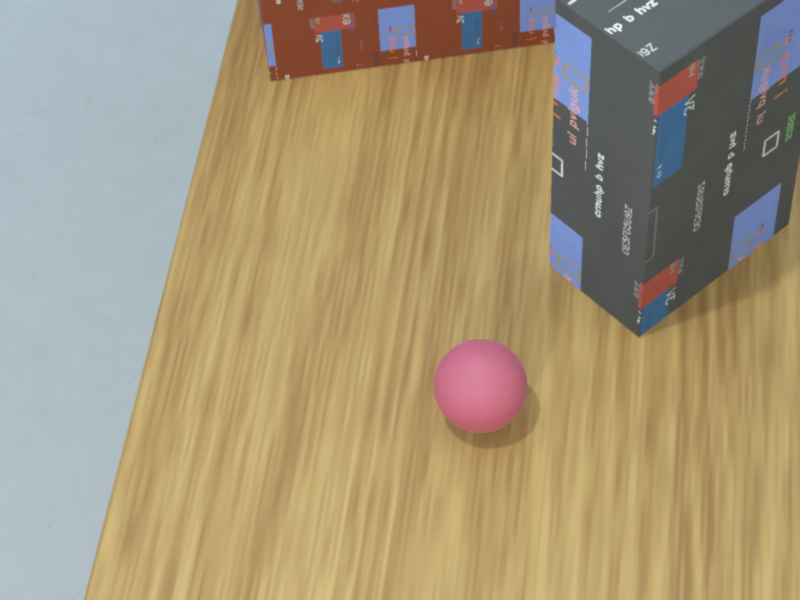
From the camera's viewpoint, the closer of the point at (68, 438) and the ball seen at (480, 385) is the ball seen at (480, 385).
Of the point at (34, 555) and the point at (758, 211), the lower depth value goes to the point at (758, 211).
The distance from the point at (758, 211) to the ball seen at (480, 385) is 16 centimetres.
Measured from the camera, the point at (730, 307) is 90 centimetres away.
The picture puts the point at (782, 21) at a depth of 81 centimetres.
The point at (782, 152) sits 88 centimetres from the camera.
